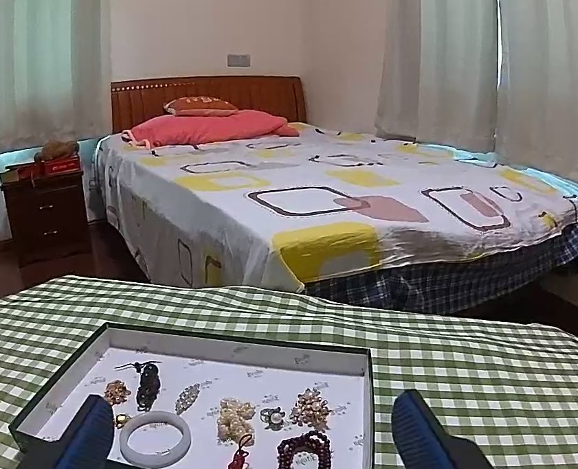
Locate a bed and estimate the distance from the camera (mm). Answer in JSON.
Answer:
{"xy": [333, 212], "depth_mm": 868}

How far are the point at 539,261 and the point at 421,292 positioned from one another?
0.597 m

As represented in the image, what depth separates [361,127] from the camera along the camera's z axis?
8.520 ft

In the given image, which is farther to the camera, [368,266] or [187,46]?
[187,46]

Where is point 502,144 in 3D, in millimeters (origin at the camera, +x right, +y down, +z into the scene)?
(970, -432, 1712)

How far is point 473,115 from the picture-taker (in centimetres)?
175.7

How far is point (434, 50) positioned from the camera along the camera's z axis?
1.875m

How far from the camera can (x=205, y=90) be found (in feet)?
8.756

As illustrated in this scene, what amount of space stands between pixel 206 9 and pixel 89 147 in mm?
1234

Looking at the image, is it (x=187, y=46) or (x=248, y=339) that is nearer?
(x=248, y=339)

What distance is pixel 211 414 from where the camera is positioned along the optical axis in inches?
15.50

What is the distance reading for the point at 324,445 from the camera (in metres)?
0.344

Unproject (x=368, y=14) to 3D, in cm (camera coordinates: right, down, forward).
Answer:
(50.9, -137.4, 233.4)

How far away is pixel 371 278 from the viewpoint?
2.582 ft

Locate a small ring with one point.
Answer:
(271, 417)

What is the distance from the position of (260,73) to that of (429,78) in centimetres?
137.7

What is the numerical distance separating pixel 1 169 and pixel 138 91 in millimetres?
969

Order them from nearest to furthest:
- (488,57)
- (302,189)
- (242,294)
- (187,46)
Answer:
(242,294) → (302,189) → (488,57) → (187,46)

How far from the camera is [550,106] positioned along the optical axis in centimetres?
142.7
